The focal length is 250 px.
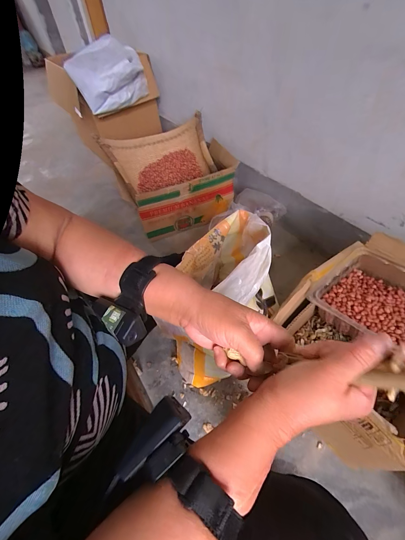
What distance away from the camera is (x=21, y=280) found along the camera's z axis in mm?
221

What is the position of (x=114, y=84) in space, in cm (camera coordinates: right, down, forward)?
(-44.2, -92.9, 124.8)

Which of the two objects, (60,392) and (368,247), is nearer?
(60,392)

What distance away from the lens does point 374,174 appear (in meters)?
0.747

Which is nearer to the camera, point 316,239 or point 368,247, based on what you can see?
point 368,247

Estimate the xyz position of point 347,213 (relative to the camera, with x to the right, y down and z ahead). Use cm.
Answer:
(49.2, -19.4, 84.5)

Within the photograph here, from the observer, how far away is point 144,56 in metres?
1.463

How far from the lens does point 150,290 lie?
0.946ft

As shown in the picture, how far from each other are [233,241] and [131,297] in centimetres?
47.0

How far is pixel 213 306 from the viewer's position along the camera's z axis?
26.1 centimetres

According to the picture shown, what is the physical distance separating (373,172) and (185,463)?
0.881m

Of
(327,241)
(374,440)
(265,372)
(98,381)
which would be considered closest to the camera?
(265,372)

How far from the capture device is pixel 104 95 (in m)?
1.259

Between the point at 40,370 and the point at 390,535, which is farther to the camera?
the point at 390,535

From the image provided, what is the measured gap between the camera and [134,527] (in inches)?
7.08

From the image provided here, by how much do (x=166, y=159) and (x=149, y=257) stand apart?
107.8 centimetres

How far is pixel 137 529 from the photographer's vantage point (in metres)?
0.179

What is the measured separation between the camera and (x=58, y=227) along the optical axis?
303 millimetres

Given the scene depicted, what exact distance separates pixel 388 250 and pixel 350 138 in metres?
0.361

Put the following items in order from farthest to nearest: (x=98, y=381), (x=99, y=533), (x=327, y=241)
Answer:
1. (x=327, y=241)
2. (x=98, y=381)
3. (x=99, y=533)

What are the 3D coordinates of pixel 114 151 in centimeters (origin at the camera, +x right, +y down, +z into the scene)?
(-43.3, -58.3, 122.3)

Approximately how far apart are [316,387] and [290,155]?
0.941 meters

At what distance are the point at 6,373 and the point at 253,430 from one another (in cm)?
20.0
